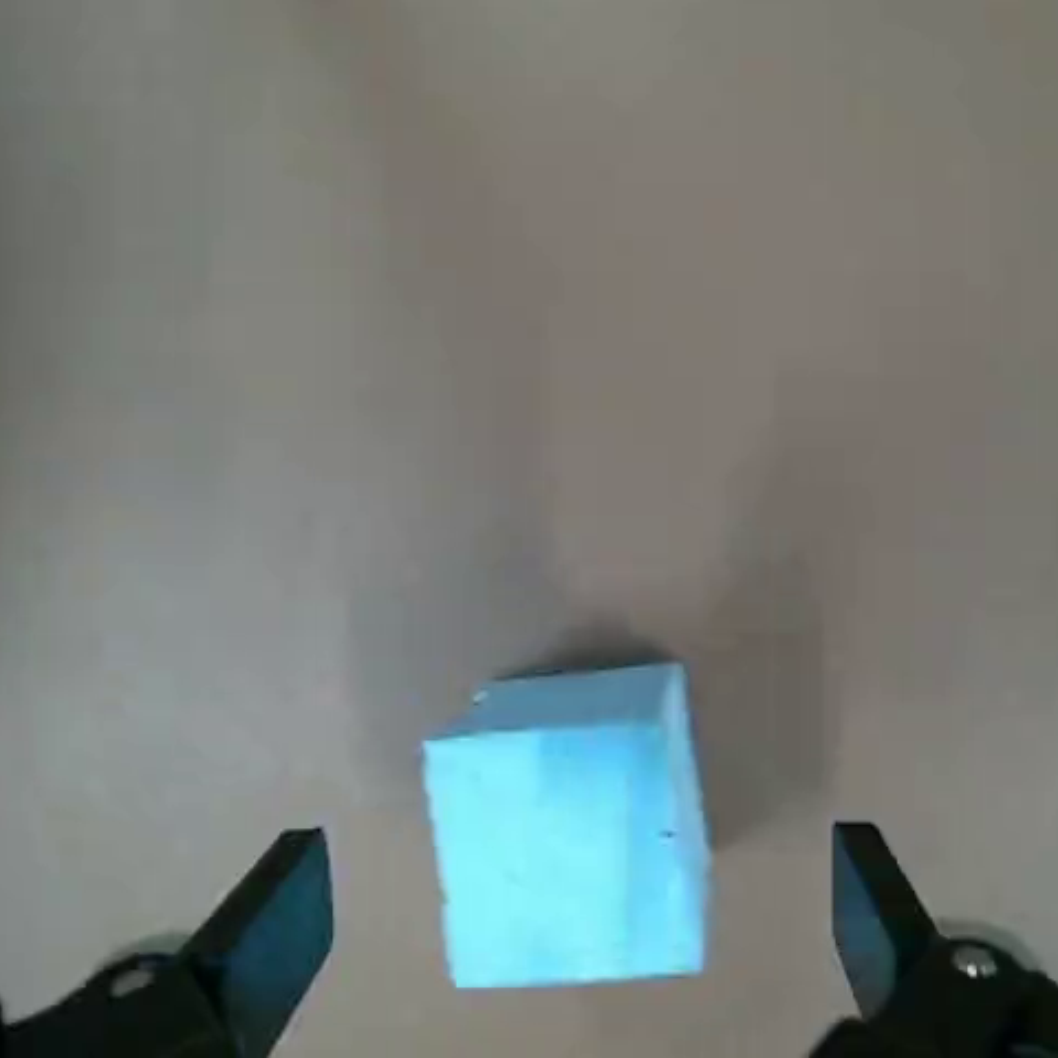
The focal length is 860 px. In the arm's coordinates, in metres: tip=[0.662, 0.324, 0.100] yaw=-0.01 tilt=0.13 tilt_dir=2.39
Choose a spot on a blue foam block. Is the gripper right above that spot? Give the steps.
Blue foam block: at (567, 849)
Where the gripper would land: (614, 769)
Offset right in the picture ≈ -0.011 m
Offset up in the picture ≈ -0.019 m
Picture right, in the arm's axes = (cos(yaw), sin(yaw)) = (cos(-0.01), sin(-0.01)) = (1.000, -0.010)
Picture up, in the arm's axes = (-sin(yaw), cos(yaw)) = (0.010, 1.000)
Move = offset right × picture right + offset up × picture up = -0.011 × (1.000, -0.010) + (-0.019) × (0.010, 1.000) = (-0.011, -0.019) m
New position = tip + move = (0.662, 0.324) + (-0.011, -0.019) = (0.651, 0.305) m
Distance to move = √((-0.011)² + (-0.019)²) = 0.022 m
Lined up (within 0.02 m)? 0.022 ≥ 0.02, so no
